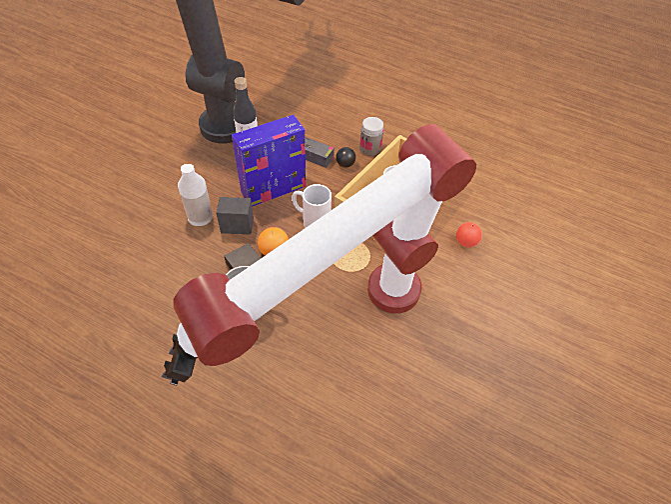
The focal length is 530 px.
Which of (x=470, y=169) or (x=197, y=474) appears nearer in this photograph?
(x=470, y=169)

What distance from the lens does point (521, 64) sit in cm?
182.1

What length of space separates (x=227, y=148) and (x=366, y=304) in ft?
2.115

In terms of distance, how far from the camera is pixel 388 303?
46.83 inches

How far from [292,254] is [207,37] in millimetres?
745

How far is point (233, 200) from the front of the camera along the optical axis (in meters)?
1.299

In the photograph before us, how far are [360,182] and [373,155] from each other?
0.165 meters

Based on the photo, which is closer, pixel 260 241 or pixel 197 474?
pixel 197 474

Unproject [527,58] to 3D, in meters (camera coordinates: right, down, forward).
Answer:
(0.677, -0.681, 1.844)

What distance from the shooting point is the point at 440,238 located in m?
1.351

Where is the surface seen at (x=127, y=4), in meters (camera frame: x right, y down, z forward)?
(-0.776, -0.922, 1.967)

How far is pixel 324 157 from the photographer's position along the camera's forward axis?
146.0 cm

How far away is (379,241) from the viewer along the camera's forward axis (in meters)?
1.087

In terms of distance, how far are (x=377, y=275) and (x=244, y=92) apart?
0.585 metres

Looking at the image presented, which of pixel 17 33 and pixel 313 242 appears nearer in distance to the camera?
pixel 313 242

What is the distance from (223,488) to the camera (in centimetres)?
98.1

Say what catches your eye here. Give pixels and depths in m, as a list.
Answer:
- box [235, 215]: 1.279 m
- ball [345, 157]: 1.449 m
- mug [314, 197]: 1.334 m
- bottle [195, 196]: 1.264 m

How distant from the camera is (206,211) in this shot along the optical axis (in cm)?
132.3
